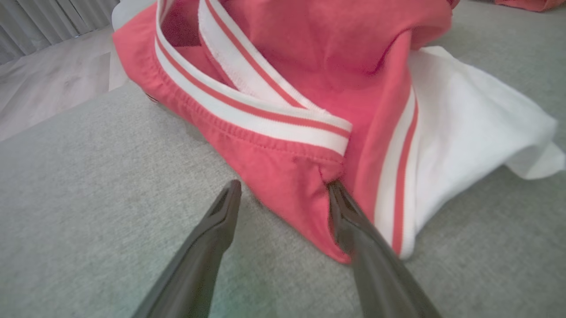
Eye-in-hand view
- am i right that the surface at (471, 46) is further from camera than the surface at (448, 137)
= yep
- Which is nearest the camera out of the surface at (147, 15) and the surface at (397, 132)?
= surface at (397, 132)
- does the surface at (78, 213) exceed 2 inches in distance from the camera
= yep
- Estimate how far the surface at (78, 213) lies from the surface at (448, 137) in the physical scene. Measure in inches. Round it. Leave out the unit.
= 7
- The surface at (208, 18) is how far from the camera, in inches? Round it. Leave out the unit.
= 4
